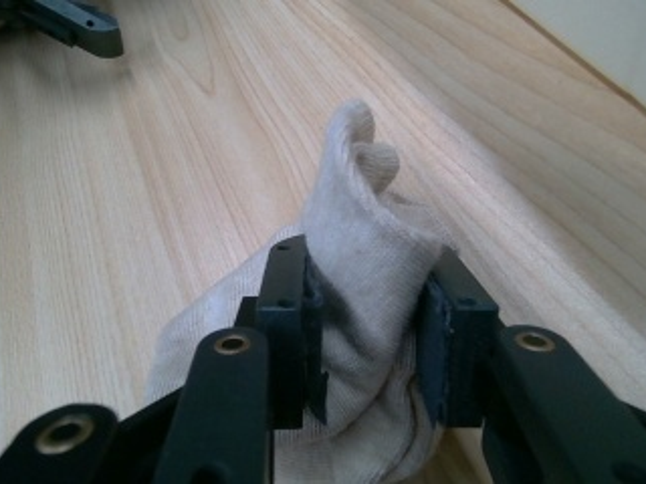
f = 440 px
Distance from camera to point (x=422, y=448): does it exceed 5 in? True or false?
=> False
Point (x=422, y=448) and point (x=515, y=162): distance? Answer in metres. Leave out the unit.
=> 0.084
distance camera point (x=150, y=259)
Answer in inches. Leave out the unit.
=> 6.4
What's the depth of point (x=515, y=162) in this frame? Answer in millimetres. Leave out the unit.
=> 127
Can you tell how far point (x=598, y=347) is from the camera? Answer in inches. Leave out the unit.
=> 4.0
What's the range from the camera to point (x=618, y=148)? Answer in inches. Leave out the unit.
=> 4.7
